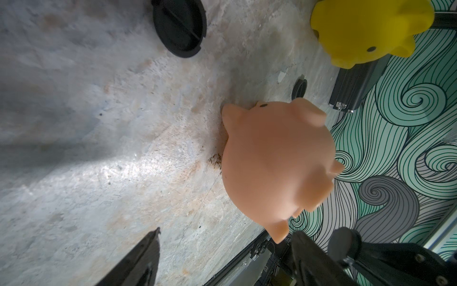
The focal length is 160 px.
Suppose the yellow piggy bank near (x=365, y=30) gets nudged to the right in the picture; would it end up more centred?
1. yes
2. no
2
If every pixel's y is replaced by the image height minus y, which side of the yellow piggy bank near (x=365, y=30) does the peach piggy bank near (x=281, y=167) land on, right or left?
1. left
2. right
1
